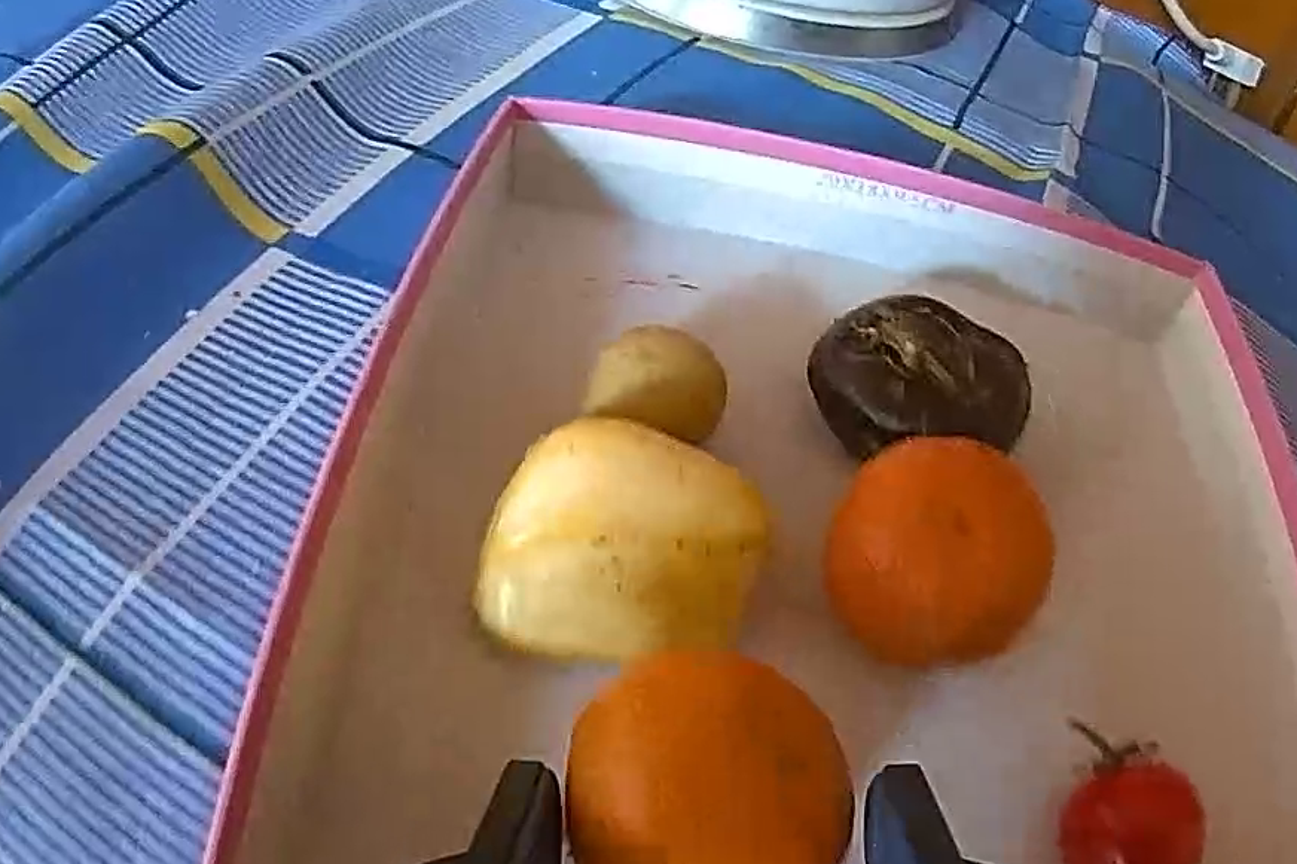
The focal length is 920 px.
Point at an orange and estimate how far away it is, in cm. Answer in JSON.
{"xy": [707, 796], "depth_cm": 9.9}
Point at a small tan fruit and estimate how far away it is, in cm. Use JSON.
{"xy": [659, 381], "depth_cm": 16.0}
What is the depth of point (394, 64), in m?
0.239
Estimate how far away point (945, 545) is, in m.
0.139
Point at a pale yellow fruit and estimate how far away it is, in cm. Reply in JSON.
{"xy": [619, 542], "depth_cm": 13.6}
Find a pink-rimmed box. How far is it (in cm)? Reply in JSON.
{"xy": [417, 341], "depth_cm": 15.9}
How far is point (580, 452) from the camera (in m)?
0.137
